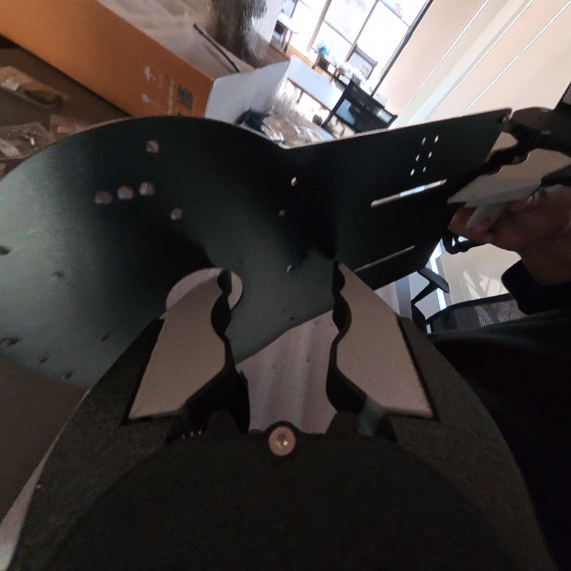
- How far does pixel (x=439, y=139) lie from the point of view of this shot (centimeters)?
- 13.1 centimeters.
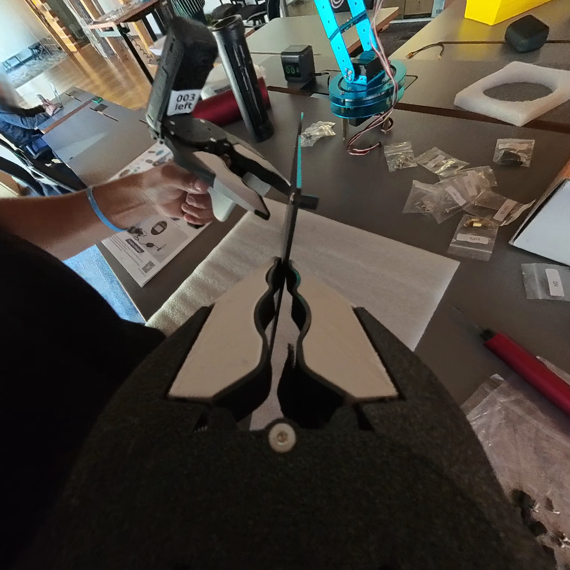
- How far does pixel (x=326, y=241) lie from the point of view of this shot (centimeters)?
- 33.9 centimeters.
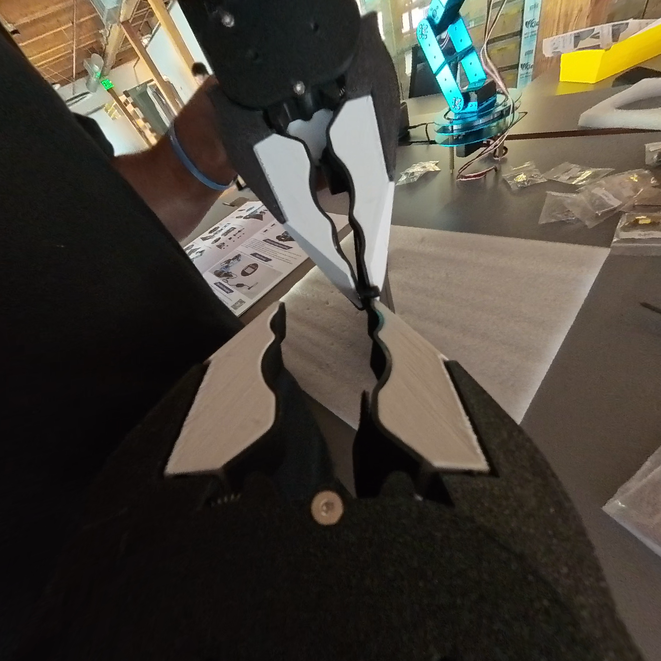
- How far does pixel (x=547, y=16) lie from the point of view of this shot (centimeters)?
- 174.4 centimeters.
